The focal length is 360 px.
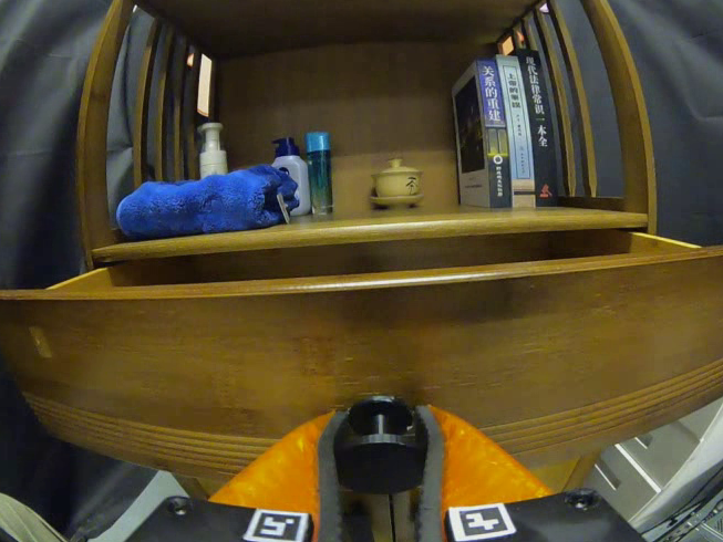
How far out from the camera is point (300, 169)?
1.658 ft

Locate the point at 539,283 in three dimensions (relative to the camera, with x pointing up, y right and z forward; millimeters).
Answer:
(-6, 73, 136)

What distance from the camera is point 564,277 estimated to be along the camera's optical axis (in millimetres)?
135

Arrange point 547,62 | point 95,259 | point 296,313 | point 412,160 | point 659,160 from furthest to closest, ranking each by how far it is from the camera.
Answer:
1. point 659,160
2. point 412,160
3. point 547,62
4. point 95,259
5. point 296,313

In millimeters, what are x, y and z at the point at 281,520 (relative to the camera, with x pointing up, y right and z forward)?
(-65, -19, 62)

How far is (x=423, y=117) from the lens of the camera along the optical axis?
553mm

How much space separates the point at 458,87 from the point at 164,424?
586mm

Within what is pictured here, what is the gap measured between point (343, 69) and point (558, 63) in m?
0.356

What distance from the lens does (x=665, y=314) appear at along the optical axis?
0.452ft

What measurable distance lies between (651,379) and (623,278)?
80 millimetres

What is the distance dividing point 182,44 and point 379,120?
35.6 cm

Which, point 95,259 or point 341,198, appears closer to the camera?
point 95,259

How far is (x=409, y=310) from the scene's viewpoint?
138mm

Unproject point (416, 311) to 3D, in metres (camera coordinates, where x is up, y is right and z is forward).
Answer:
(-0.018, 0.021, 0.138)

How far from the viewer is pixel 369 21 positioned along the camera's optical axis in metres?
0.437

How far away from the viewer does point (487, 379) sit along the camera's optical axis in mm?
145

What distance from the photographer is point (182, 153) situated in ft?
1.447

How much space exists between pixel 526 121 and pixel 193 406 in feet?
1.557

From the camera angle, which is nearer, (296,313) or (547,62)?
(296,313)

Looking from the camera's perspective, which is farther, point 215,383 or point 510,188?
point 510,188

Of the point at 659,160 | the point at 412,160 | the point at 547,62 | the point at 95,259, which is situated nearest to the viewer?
the point at 95,259

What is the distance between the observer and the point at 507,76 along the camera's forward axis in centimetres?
37.5

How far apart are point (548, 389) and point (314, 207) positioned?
44.7cm
